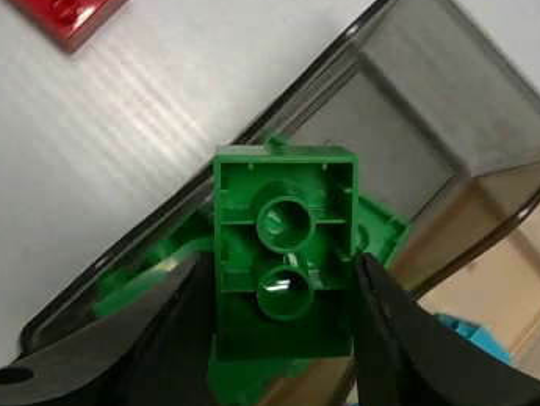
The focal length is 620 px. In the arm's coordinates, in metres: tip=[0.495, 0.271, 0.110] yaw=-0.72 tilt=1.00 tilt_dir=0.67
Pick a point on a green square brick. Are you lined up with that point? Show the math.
Green square brick: at (285, 198)
Going straight down, the gripper lands at: (282, 267)
Offset right in the image ≈ -0.003 m
Offset up in the image ≈ 0.015 m
Image right, in the arm's axes = (cos(yaw), sin(yaw)) = (cos(-0.72), sin(-0.72)) = (0.752, -0.659)
Image up, in the arm's axes = (-sin(yaw), cos(yaw)) = (0.659, 0.752)
Move = offset right × image right + offset up × image up = -0.003 × (0.752, -0.659) + 0.015 × (0.659, 0.752) = (0.008, 0.013) m
Target = tip + move = (0.495, 0.271) + (0.008, 0.013) = (0.503, 0.284) m
Length of the move = √(0.008² + 0.013²) = 0.015 m
Lined up (within 0.02 m)? 0.015 < 0.02, so yes
